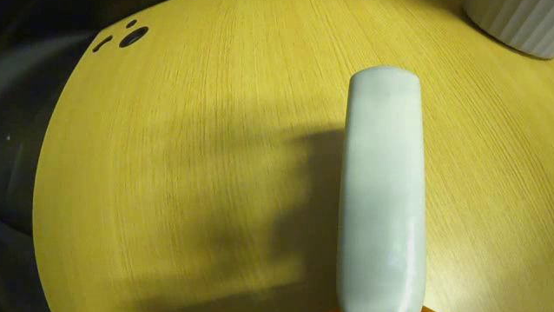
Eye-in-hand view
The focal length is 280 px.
The spot at (393, 141) further away than the tabletop @ (187, 122)? Write 1 for yes and 0 for no. Answer: 0
What is the depth separation between the broom @ (382, 209) and the spot at (176, 185), the farther of the two? Answer: 10.7 cm.
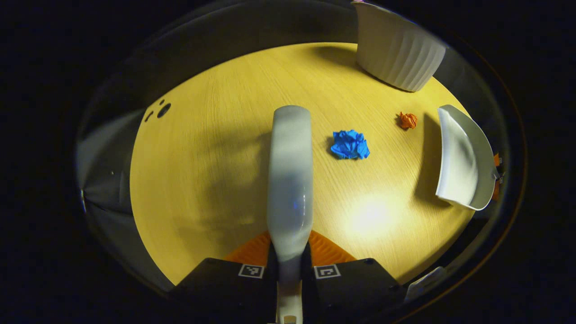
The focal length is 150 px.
The counter @ (202, 148) further away than the broom @ (290, 171)? Write 1 for yes and 0 for no. Answer: 1
What is the depth separation between the blue paper wad @ (349, 144) and the spot at (264, 58), the farther of the two? Answer: 9.2 cm.
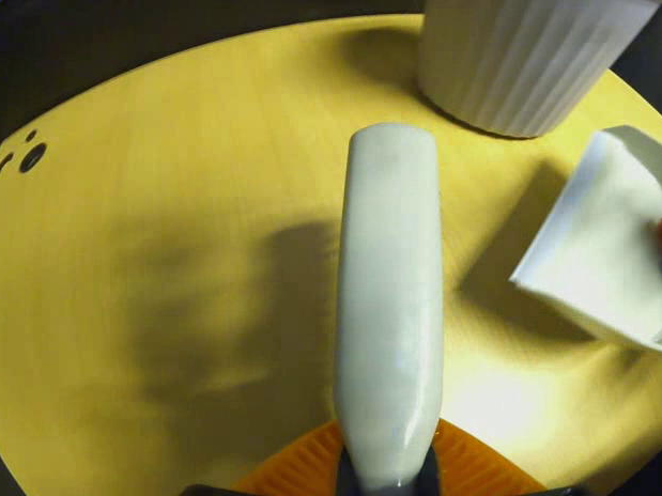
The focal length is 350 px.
The white-handled broom @ (387, 290) further away than the spot at (398, 130)? Write 1 for yes and 0 for no. Answer: 0
What is the depth separation between the spot at (493, 386) and the spot at (280, 72), the farther of the two? Answer: 11.1 cm.
